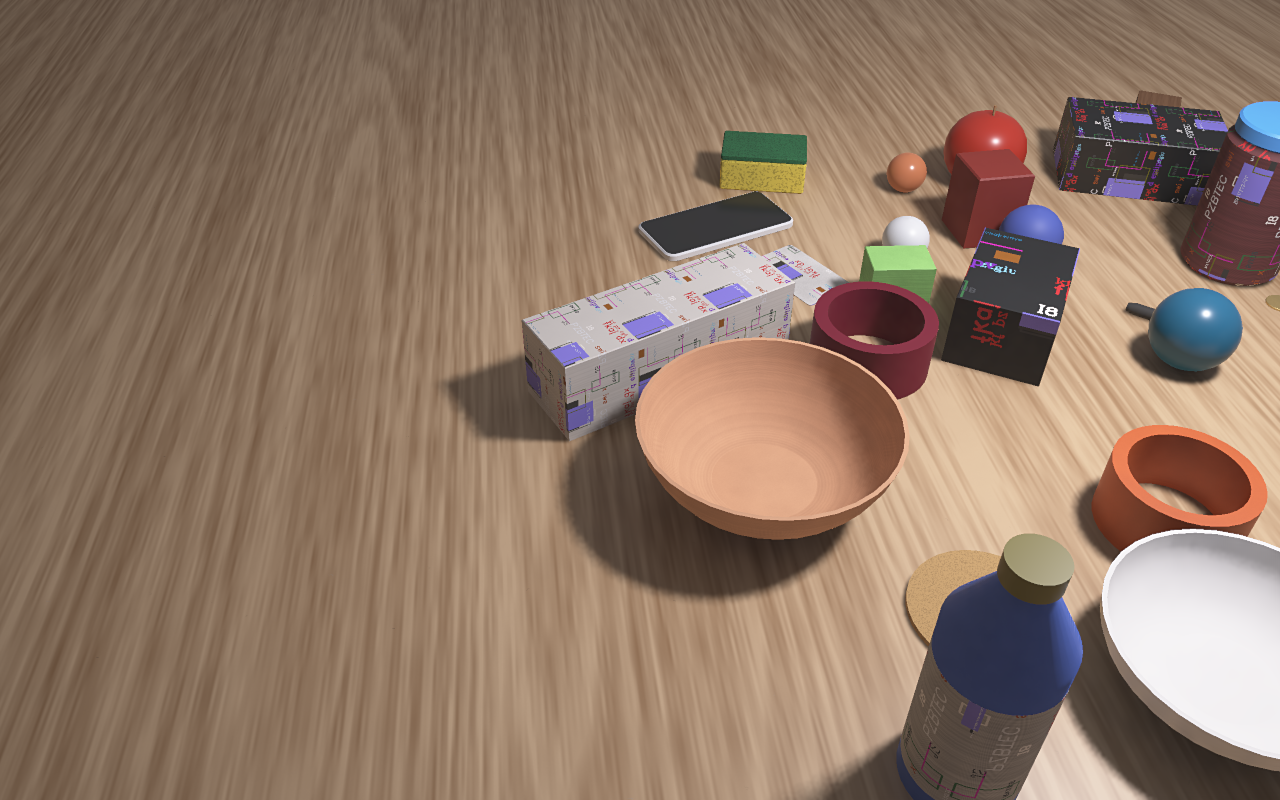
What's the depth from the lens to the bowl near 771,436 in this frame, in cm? 76.3 cm
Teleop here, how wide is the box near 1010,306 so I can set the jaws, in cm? 7.8 cm
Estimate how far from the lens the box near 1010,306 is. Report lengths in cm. 78.8 cm
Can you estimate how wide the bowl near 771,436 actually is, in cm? 18.4 cm
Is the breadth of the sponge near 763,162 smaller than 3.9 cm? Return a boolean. false
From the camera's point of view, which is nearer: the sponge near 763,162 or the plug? the plug
